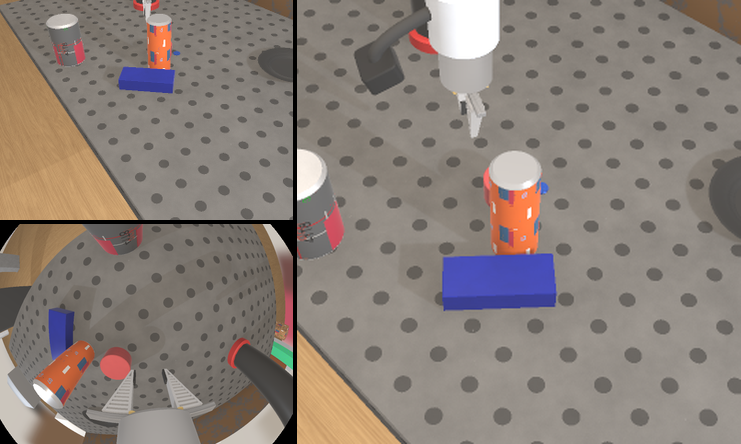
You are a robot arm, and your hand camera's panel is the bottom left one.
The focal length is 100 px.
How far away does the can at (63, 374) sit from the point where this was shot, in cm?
9.9cm
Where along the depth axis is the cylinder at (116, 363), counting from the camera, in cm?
17.0cm
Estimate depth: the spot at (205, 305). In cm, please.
17.4cm
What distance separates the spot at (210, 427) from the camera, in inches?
9.9in
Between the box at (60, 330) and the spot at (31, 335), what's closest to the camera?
the box at (60, 330)
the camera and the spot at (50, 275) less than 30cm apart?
yes
